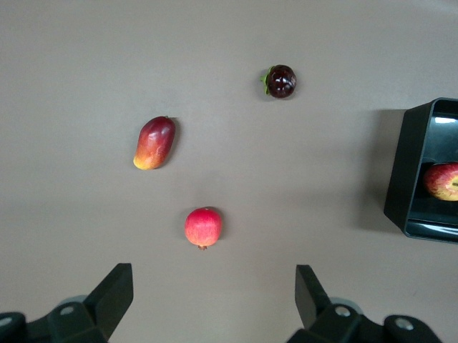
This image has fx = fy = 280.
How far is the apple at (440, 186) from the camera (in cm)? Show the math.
Actual span: about 6.8 cm
Edge pixels: (440, 163), (440, 199)
Apparent span = 199 - 163 = 36 px
Depth = focal length * actual span / apparent span = 280 * 6.8 / 36 = 52.9 cm
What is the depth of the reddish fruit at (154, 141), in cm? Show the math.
Actual span: about 11.0 cm
Edge pixels: (148, 169), (161, 117)
Apparent span = sqrt((161 - 148)^2 + (169 - 117)^2) = 54 px
Depth = focal length * actual span / apparent span = 280 * 11.0 / 54 = 57.0 cm
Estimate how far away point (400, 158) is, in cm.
53.9
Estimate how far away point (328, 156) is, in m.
0.575
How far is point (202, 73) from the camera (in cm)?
57.3
